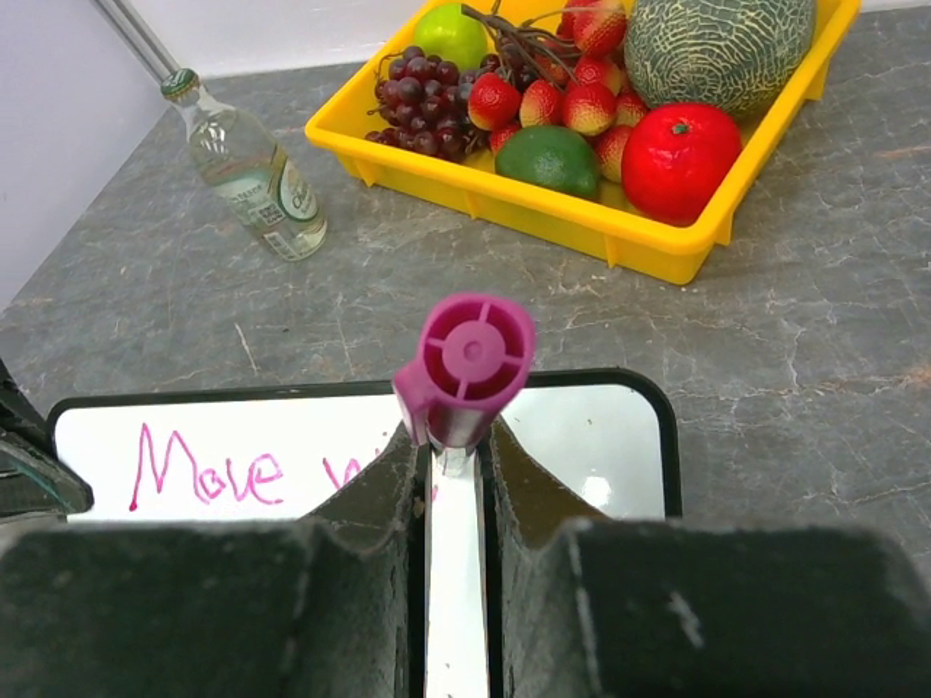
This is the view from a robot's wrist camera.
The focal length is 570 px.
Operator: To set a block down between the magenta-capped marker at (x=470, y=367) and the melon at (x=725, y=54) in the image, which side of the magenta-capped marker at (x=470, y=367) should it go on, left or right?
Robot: right
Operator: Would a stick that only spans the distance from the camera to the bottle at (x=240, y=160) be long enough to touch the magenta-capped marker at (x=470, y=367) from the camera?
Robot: yes
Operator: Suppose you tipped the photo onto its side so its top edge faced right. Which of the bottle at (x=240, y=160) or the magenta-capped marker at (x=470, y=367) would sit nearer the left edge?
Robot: the magenta-capped marker
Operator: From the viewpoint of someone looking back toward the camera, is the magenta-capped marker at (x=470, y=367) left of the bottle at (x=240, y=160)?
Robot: yes
